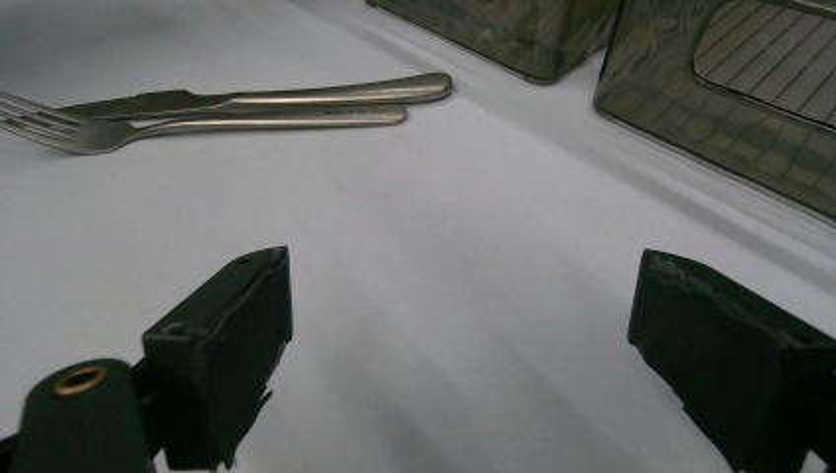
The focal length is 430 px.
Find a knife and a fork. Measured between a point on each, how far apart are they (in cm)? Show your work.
Knife: at (424, 87), depth ≈ 20.8 cm
Fork: at (62, 131), depth ≈ 20.4 cm
Gap across the image ≈ 17.5 cm
Depth gap = 20.8 − 20.4 = 0.4 cm
Straight-line distance = √(gap across the image² + depth gap²) = √(17.5² + 0.4²) = 17.5 cm
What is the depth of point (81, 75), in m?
0.245
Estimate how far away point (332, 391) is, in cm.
12.3
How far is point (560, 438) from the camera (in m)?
0.112
